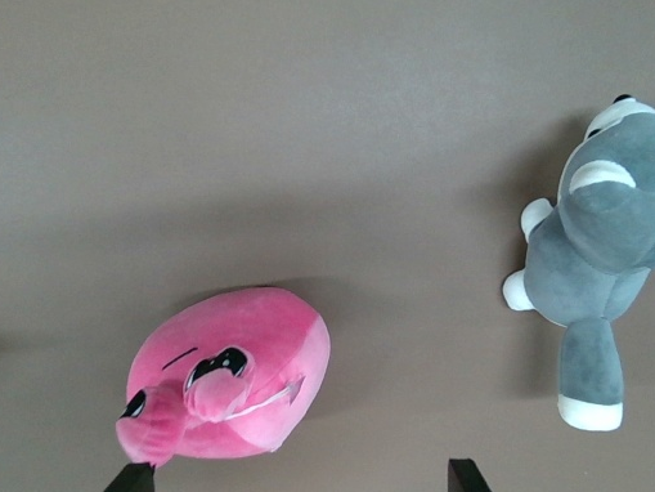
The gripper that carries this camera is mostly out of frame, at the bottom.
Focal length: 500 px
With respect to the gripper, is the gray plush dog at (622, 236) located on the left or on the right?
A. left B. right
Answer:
B.
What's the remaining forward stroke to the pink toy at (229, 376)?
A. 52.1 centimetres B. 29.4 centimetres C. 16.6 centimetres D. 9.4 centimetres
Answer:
C.
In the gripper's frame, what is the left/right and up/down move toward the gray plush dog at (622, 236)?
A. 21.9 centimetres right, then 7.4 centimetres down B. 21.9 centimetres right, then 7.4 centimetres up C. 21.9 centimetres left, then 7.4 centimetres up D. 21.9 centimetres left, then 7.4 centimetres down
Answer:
B.
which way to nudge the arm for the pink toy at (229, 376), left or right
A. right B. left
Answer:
B.
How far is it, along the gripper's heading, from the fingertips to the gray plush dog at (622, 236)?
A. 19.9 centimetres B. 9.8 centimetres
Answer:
A.
